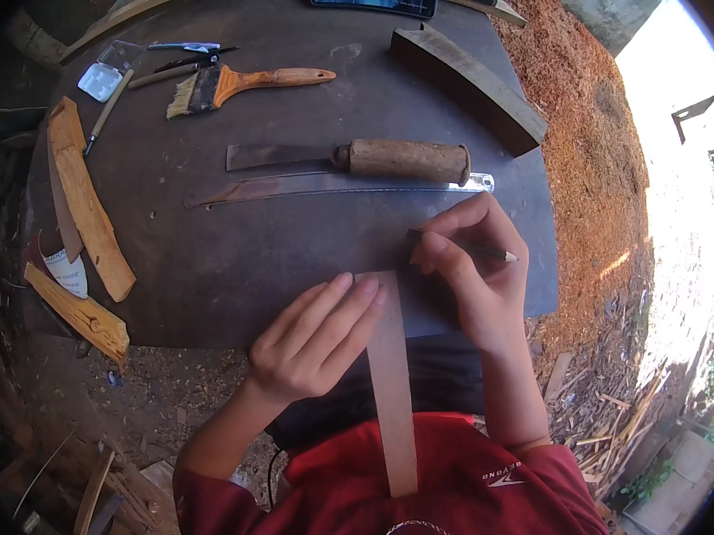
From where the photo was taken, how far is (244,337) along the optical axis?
8.94 inches

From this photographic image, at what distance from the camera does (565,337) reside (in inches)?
42.42

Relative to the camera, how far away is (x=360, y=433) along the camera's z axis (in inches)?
12.76

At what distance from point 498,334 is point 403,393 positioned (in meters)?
0.10

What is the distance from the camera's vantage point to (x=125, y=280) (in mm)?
193

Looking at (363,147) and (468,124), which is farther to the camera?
(468,124)

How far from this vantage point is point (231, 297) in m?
0.22

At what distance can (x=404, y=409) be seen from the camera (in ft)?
0.76

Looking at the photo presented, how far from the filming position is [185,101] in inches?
7.96

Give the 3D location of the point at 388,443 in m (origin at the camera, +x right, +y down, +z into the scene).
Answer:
(0.032, 0.175, 0.231)

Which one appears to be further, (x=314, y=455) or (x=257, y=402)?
(x=314, y=455)

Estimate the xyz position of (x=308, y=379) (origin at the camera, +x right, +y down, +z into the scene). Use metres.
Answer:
(-0.036, 0.085, 0.194)

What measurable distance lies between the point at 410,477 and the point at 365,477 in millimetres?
66

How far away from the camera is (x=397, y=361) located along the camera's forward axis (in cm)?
23.0

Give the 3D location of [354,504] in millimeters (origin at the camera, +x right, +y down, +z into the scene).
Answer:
(-2, 254, 213)

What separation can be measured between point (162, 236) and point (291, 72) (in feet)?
0.67

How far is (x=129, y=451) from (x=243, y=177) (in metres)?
1.87

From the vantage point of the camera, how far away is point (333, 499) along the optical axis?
220mm

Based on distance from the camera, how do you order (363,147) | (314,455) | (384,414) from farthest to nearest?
(314,455) → (384,414) → (363,147)

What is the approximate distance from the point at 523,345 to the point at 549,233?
0.481 ft

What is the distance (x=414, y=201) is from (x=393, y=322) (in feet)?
0.36

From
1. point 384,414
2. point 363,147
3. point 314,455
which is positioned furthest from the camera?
point 314,455
